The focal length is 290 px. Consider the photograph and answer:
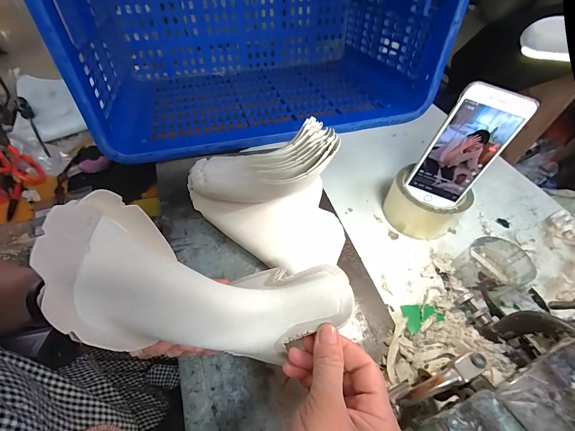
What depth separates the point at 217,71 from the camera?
774mm

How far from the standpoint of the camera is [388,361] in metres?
0.316

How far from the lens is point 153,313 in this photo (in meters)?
0.166

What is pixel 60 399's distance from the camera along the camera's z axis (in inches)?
7.44

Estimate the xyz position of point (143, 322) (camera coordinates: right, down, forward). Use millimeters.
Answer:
(-88, 66, 169)

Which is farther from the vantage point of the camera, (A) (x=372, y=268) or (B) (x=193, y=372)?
(A) (x=372, y=268)

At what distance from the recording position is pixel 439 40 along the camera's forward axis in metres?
0.531

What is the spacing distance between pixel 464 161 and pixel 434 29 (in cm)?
31.1

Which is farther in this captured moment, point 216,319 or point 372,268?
point 372,268

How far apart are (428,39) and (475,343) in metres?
0.517

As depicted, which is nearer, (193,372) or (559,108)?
(193,372)

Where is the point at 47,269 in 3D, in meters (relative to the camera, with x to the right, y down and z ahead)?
(-0.099, 0.022, 0.112)

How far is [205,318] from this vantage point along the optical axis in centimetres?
18.7

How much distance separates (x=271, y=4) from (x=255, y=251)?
0.664m

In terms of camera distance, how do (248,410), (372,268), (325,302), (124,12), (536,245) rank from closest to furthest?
(325,302) → (248,410) → (372,268) → (536,245) → (124,12)

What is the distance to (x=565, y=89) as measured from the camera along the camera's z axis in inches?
44.95

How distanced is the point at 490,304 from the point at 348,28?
0.757 meters

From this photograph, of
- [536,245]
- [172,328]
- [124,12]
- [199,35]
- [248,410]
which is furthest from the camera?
[199,35]

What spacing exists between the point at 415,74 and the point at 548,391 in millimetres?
583

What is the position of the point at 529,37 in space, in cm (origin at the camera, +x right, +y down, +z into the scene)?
(14.3, -10.5, 18.3)

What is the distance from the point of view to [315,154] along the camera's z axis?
288 mm

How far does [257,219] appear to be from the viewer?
1.250ft

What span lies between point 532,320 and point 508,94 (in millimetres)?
235
